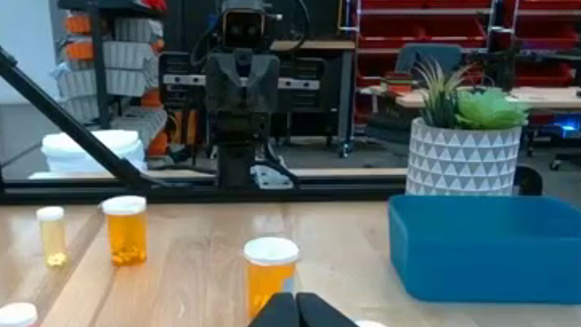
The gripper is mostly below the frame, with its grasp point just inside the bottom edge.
How much farther forward along the gripper's pointing direction is the cap seen at (x=16, y=316) than the fingertips?
Looks like 0.202 meters.
What's the approach distance from the fingertips to the blue bin seen at (x=493, y=250)?
0.318 meters from the fingertips.
To point my fingers straight at the cap seen at (x=16, y=316), up or down in my image?
Down from the camera's view.
